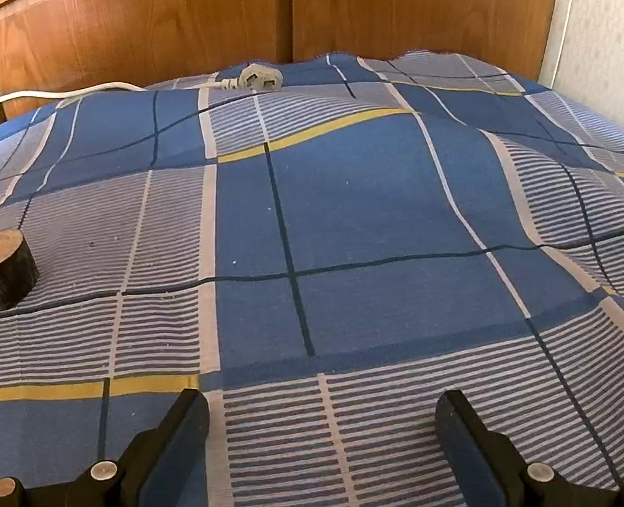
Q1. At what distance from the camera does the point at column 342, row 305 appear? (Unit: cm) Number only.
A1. 14.5

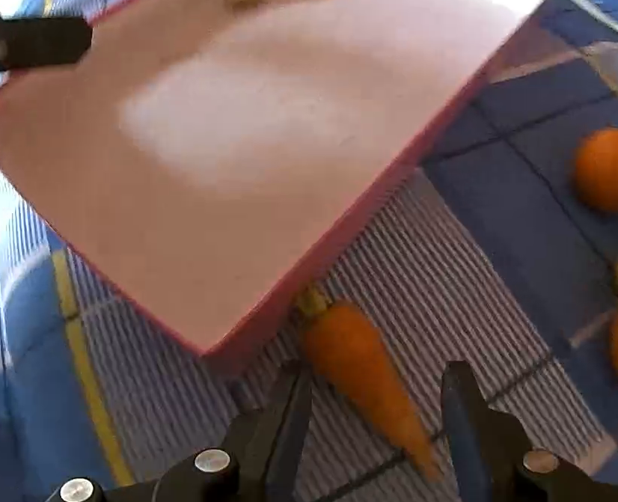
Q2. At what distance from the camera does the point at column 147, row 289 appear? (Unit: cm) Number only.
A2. 15.3

